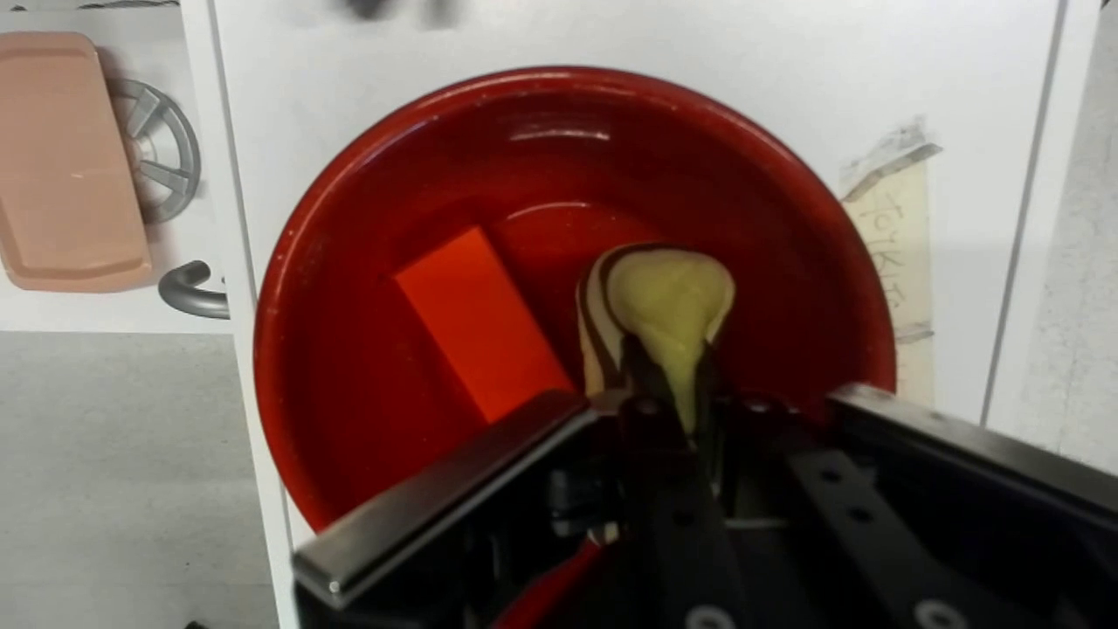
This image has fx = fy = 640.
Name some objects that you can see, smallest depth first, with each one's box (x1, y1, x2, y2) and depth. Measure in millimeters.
1. red bowl: [255, 67, 895, 530]; 179 mm
2. orange rectangular block: [395, 227, 573, 423]; 183 mm
3. gray metal hook: [158, 260, 230, 320]; 476 mm

